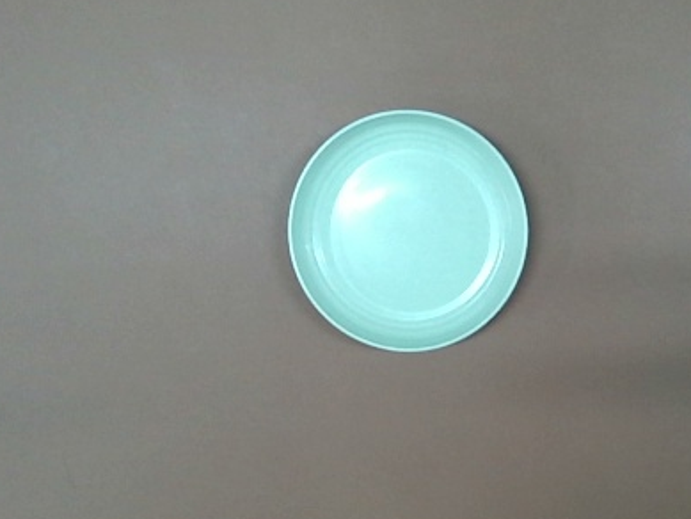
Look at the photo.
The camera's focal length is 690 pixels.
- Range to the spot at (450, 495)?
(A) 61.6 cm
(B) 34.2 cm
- (A) 61.6 cm
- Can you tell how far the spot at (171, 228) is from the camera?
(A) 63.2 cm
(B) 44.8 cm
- (A) 63.2 cm
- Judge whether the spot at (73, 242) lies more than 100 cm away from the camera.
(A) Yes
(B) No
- (B) No
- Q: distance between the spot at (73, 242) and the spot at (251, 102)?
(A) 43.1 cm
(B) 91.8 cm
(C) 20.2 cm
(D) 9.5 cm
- (C) 20.2 cm
